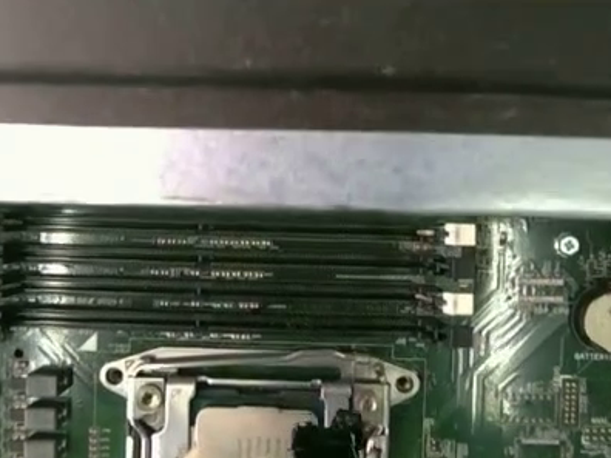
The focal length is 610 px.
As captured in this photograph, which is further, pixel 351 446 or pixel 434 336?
pixel 434 336

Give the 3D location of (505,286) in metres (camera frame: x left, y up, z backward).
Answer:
(-0.066, -0.019, -0.204)

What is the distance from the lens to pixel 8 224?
7.53 inches

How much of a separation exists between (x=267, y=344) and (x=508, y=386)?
80 mm

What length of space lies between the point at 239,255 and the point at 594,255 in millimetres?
117

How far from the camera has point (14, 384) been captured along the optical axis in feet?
0.649

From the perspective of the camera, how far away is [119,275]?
19.8 cm

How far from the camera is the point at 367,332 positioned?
7.88 inches

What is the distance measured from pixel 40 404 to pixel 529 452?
160 millimetres

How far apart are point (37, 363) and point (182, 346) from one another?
0.048 metres

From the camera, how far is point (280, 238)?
0.199m

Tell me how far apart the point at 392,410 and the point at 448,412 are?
0.060 ft

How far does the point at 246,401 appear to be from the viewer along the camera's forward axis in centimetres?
19.5

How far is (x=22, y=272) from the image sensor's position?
195 mm

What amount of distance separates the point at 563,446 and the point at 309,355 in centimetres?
9.0

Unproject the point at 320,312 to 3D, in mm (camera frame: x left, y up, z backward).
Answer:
(-5, -27, -200)

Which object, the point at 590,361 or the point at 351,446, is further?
the point at 590,361

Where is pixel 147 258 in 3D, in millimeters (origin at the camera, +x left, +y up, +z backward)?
(51, -9, -198)

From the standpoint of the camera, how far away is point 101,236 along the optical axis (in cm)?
19.7

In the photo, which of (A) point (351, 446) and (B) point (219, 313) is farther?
(B) point (219, 313)

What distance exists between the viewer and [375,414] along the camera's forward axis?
0.198 metres
